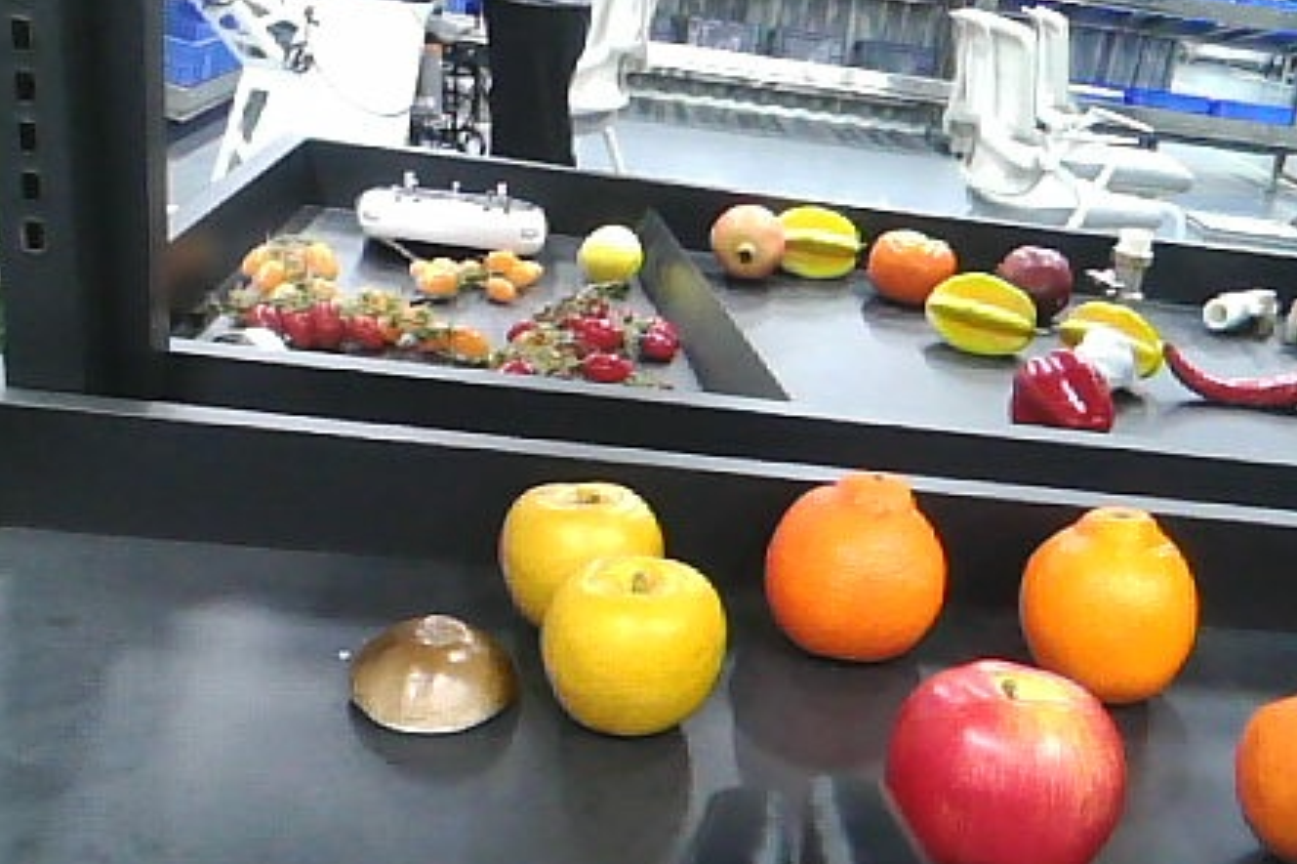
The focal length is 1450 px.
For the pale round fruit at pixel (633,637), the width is 8.6 centimetres.
